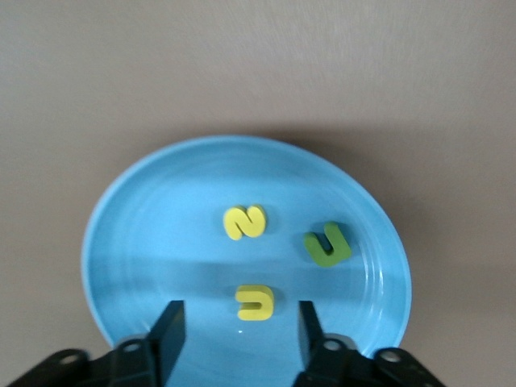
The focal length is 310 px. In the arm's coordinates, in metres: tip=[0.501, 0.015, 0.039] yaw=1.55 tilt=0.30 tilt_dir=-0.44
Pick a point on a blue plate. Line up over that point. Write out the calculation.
Blue plate: at (122, 218)
Where the gripper would land: (252, 270)
Error right in the image ≈ -0.079 m
Error up in the image ≈ 0.037 m
Image right, in the arm's axes = (cos(yaw), sin(yaw)) = (cos(1.55), sin(1.55)) = (0.021, 1.000)
Image up, in the arm's axes = (-sin(yaw), cos(yaw)) = (-1.000, 0.021)
Move = error right * image right + error up * image up = -0.079 * (0.021, 1.000) + 0.037 * (-1.000, 0.021) = (-0.039, -0.078) m
New position = tip + move = (0.501, 0.015) + (-0.039, -0.078) = (0.462, -0.063) m
Length of the move = sqrt((-0.039)^2 + (-0.078)^2) = 0.087 m
Lined up to begin with (within 0.02 m)? 0.087 >= 0.02, so no
